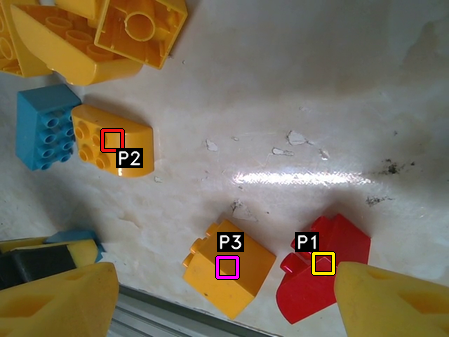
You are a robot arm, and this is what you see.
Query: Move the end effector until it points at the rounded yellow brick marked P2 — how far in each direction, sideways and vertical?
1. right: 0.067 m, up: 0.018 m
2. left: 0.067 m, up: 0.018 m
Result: 2. left: 0.067 m, up: 0.018 m
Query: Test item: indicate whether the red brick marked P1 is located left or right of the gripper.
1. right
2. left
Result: 1. right
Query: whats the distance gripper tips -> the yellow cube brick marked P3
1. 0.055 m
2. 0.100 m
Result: 1. 0.055 m
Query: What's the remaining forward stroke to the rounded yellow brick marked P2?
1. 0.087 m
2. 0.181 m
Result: 1. 0.087 m
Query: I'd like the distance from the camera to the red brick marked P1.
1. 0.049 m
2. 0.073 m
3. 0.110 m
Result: 3. 0.110 m
